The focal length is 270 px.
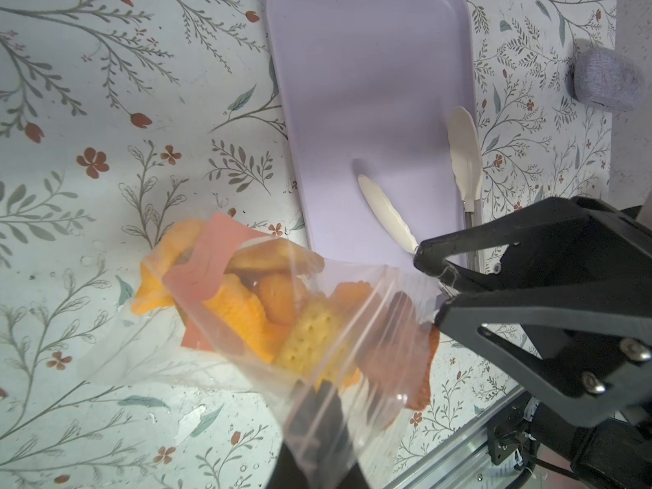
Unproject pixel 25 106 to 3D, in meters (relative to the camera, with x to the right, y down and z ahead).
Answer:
(-0.176, -0.076, 0.157)

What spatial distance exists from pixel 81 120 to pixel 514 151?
43.2cm

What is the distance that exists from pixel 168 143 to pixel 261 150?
6.3cm

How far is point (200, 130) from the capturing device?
0.644ft

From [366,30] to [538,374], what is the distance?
0.263 meters

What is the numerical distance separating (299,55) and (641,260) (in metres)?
0.233

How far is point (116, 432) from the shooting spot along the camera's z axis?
19.7 cm

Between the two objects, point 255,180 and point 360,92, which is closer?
point 255,180

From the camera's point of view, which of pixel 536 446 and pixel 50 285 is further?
pixel 536 446

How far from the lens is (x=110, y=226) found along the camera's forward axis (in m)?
0.181

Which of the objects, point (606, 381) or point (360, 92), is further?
point (360, 92)

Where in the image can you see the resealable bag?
(377,304)

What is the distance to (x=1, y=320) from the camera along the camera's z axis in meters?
0.164

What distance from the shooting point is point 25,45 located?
154 mm

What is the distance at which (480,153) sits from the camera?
0.994 feet

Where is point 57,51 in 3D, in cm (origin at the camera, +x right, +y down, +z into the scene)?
(-16.0, -10.8, 16.0)

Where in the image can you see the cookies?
(242, 312)

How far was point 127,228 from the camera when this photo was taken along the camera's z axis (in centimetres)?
18.5

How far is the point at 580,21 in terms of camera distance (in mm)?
373
